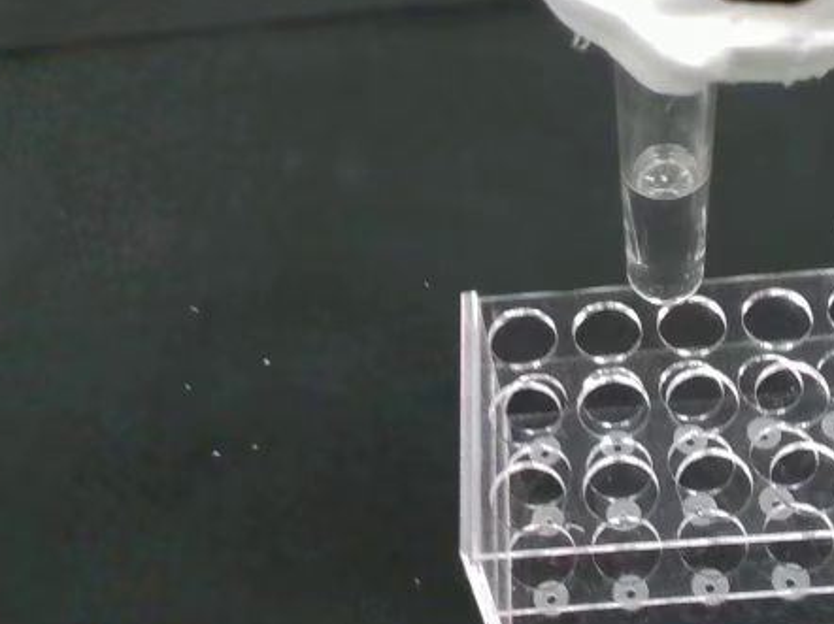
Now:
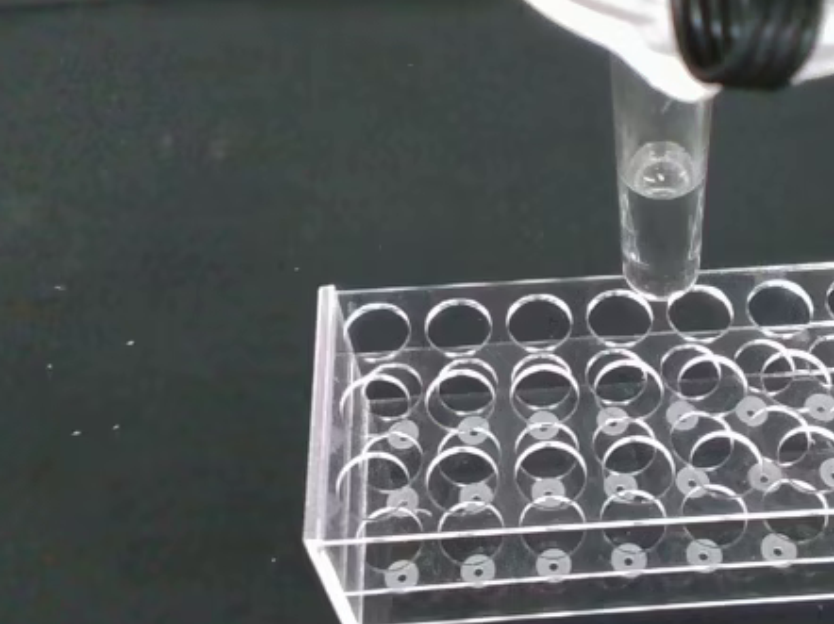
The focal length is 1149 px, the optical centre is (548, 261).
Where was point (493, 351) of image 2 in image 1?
[644, 357]
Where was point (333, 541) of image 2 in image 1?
[487, 556]
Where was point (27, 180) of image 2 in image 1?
[160, 203]
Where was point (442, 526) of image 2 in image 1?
[597, 540]
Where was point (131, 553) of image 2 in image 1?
[275, 573]
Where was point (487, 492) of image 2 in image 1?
[636, 509]
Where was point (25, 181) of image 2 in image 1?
[158, 205]
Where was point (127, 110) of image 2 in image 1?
[254, 131]
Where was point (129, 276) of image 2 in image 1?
[262, 294]
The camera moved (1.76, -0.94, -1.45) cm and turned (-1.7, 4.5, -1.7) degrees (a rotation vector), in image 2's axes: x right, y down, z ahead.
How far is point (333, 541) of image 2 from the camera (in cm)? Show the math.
Match in image 1: (487, 556)
Lens distortion: small
With the camera's turn undone = (487, 556) rotated by (1.7, -4.5, 1.7) degrees = (388, 519)
Parallax in x = 388 - 333 = 55 px
Pixels from centre = 388 - 548 = -160 px
Depth = (focal length * move right - pixels from centre * move ahead) / parallax = (1149 * 1.76 - (-160) * (-1.45)) / 55 = (2022.24 - 232) / 55 = 1790.24 / 55 = 32.5 cm
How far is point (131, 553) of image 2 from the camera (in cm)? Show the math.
Match in image 1: (275, 573)
Lens distortion: small
With the camera's turn undone = (275, 573) rotated by (1.7, -4.5, 1.7) degrees = (171, 534)
Parallax in x = 171 - 131 = 40 px
Pixels from centre = 171 - 548 = -377 px
Depth = (focal length * move right - pixels from centre * move ahead) / parallax = (1149 * 1.76 - (-377) * (-1.45)) / 40 = (2022.24 - 546.65) / 40 = 1475.59 / 40 = 36.9 cm
